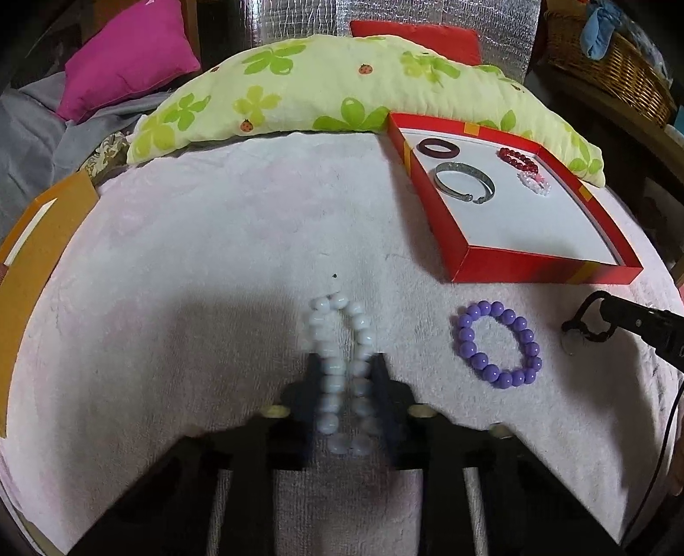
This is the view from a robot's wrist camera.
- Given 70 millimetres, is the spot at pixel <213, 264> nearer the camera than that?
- nope
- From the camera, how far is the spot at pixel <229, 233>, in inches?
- roughly 7.4 inches
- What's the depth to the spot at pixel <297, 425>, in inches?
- roughly 2.9 inches
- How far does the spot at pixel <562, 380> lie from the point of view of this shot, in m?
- roughly 0.115 metres
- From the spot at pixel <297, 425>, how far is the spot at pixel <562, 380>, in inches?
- roughly 6.3 inches
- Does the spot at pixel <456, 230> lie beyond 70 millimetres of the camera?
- yep
